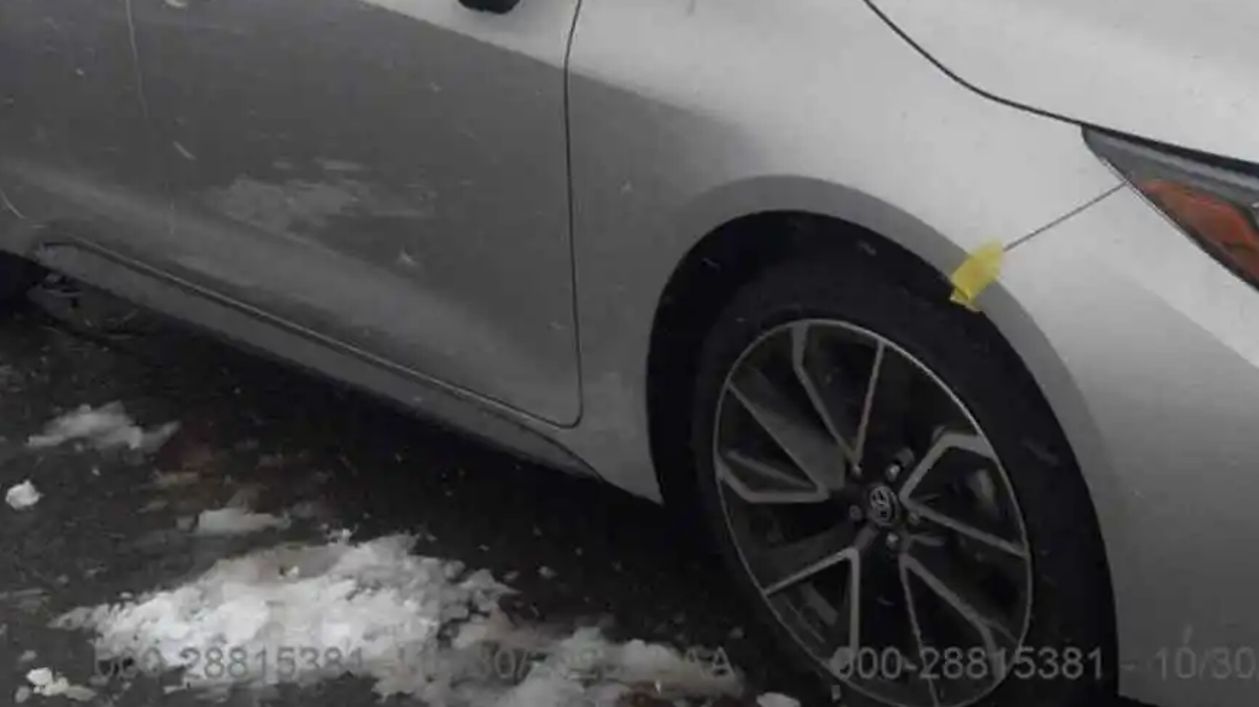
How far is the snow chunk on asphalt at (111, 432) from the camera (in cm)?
406.2
